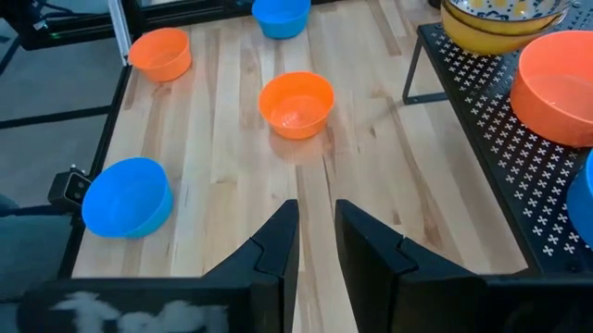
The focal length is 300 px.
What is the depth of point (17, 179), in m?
1.534
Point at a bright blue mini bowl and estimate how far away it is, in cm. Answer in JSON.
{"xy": [579, 197], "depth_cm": 22.3}
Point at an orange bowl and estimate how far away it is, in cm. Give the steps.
Pixel: (552, 84)
Endpoints: (551, 33), (551, 141)
Apparent span = 141 - 33 = 108 px
Real span ~ 10.6 cm
Distance from the camera = focal length * real span / apparent span = 300 * 10.6 / 108 = 29.4 cm
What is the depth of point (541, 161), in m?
0.272
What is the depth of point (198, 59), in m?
0.612
